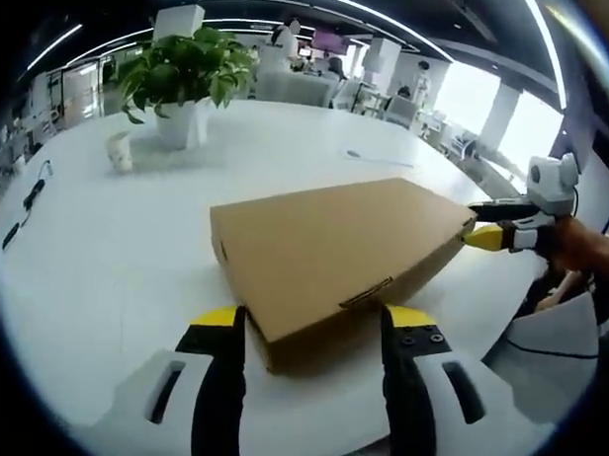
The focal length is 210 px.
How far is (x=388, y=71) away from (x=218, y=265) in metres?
6.470

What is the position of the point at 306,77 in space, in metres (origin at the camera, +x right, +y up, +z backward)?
(0.007, 0.817, -0.928)

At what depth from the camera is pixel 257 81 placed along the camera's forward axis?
90.9 centimetres

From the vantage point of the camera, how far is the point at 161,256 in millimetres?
235

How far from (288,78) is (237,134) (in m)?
0.663

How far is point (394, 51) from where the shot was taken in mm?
3914

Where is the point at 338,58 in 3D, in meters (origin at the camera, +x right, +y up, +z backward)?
(0.490, 2.517, -2.339)

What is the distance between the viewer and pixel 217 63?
339mm

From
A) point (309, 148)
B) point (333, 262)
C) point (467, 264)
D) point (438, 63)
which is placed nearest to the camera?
point (333, 262)

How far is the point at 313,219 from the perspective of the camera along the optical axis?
16.2 cm

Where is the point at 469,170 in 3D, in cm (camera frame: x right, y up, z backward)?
(339.3, 115.7, -321.8)

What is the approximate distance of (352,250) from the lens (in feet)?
0.447

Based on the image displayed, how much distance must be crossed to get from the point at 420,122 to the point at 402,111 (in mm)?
1561

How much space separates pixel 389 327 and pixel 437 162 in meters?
0.953

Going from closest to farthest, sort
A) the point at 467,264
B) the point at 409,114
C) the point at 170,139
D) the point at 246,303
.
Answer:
1. the point at 246,303
2. the point at 467,264
3. the point at 170,139
4. the point at 409,114

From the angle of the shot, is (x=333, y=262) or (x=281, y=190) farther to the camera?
(x=281, y=190)

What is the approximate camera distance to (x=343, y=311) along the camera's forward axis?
9.9 centimetres

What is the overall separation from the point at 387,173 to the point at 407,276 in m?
0.476

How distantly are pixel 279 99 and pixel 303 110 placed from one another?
24.6 cm

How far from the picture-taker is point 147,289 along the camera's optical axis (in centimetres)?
19.7

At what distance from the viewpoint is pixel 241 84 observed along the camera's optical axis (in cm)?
44.3

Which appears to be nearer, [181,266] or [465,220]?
[465,220]

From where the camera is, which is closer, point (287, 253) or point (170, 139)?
point (287, 253)
